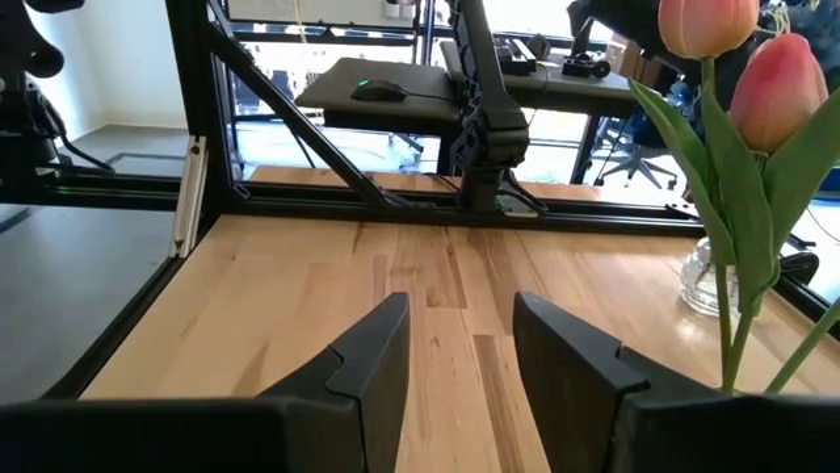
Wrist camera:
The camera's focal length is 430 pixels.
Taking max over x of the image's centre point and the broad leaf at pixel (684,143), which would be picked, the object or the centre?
the object
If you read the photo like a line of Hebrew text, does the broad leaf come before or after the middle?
before
